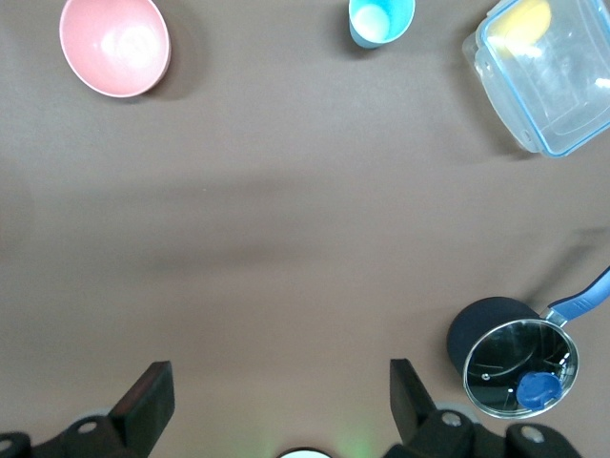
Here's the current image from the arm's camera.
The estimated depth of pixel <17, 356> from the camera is 25 inches.
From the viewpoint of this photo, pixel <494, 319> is 22 inches away.
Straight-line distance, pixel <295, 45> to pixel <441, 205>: 13 inches.
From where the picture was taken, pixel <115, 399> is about 26 inches away.
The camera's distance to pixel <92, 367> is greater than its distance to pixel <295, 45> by 5 inches.
